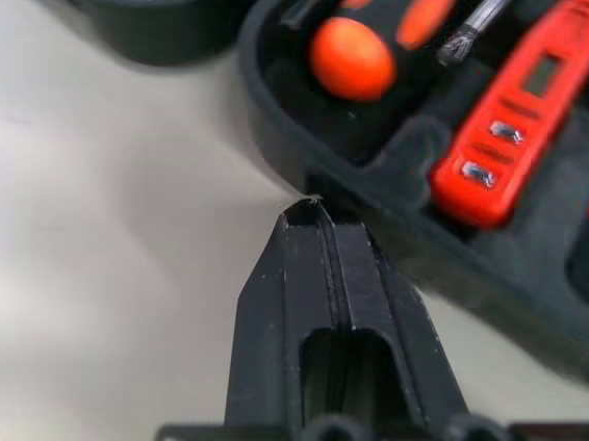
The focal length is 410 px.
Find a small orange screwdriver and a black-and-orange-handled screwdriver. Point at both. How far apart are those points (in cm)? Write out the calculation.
Small orange screwdriver: at (526, 97), depth ≈ 10.6 cm
Black-and-orange-handled screwdriver: at (390, 21), depth ≈ 10.8 cm
Gap in the image plane ≈ 4.0 cm
Depth gap = 10.8 - 10.6 = 0.2 cm
Straight-line distance = √(gap in the image plane² + depth gap²) = √(4.0² + 0.2²) = 4.0 cm
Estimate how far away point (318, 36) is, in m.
0.109
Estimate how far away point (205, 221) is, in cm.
10.6
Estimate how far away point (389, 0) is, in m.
0.110
